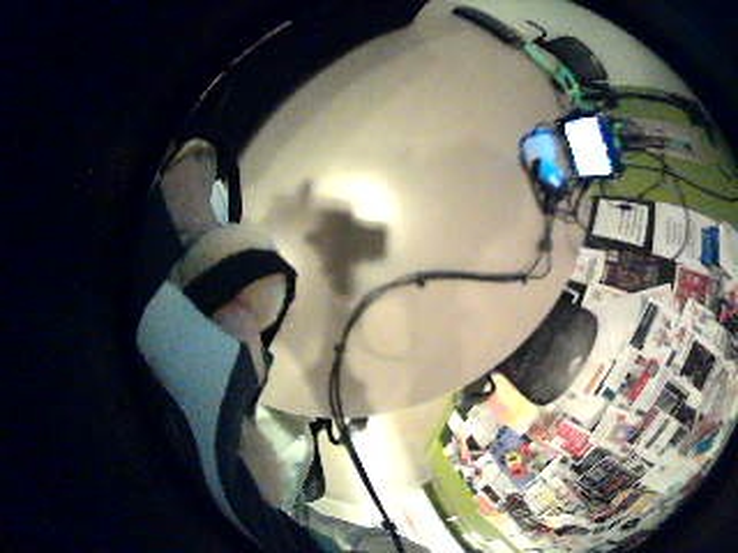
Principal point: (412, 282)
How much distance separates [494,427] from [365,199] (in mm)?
1231

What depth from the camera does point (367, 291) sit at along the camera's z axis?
0.575 feet

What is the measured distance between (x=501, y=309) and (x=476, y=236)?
4.89 inches

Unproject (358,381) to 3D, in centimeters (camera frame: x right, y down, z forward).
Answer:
(-6.9, 12.6, 19.7)

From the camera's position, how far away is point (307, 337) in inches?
6.45

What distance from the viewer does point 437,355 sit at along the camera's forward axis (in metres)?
0.230

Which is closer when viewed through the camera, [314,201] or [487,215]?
[314,201]

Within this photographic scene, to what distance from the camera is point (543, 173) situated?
19.8 centimetres

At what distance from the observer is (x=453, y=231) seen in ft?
0.615

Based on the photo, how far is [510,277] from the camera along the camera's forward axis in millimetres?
229

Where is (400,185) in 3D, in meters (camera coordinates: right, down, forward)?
(-0.012, -0.094, 0.155)

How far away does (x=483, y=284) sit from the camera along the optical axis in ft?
0.727

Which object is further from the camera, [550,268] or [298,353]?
[550,268]

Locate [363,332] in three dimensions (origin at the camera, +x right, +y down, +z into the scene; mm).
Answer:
(-55, 56, 185)

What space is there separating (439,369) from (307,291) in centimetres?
20.3

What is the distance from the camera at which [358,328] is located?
0.182 meters

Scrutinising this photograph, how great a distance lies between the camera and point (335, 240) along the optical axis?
5.91 inches

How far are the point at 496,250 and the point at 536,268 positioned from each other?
108 mm

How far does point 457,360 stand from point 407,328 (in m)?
0.107

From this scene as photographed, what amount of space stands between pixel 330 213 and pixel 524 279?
0.894 ft
